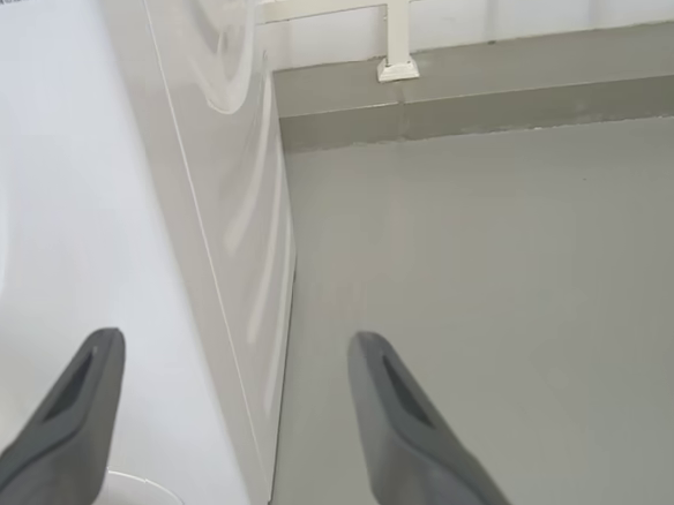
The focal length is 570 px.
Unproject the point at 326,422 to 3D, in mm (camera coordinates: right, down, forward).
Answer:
(-11, 169, 570)

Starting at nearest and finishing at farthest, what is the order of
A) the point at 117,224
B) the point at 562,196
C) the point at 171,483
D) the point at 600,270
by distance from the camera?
the point at 117,224 < the point at 171,483 < the point at 600,270 < the point at 562,196

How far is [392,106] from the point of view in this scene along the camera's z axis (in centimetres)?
93.5

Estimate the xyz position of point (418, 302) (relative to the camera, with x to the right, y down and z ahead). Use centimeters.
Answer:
(9.2, 5.8, 69.2)

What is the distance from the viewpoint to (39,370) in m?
0.321

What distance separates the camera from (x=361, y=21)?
98.4 cm

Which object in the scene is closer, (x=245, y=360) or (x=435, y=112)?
(x=245, y=360)

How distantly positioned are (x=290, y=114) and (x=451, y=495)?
903 mm

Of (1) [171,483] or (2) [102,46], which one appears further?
(1) [171,483]

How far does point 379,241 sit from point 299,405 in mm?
277

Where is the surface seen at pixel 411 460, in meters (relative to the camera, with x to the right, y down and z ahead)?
(0.010, 0.028, 0.080)

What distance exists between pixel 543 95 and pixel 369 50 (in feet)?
0.951

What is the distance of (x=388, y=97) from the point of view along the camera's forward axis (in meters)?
0.947

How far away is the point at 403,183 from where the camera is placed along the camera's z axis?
0.886 metres

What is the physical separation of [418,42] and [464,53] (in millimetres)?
84

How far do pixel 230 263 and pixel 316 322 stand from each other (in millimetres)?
319

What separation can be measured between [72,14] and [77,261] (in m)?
0.123

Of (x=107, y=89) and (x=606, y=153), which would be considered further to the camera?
(x=606, y=153)

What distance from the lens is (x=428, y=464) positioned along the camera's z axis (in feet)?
0.255

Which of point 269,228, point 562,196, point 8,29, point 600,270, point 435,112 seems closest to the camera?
point 8,29

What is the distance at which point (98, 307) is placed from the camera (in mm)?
286

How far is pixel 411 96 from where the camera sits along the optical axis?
948 millimetres

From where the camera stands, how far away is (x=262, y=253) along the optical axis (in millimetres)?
500
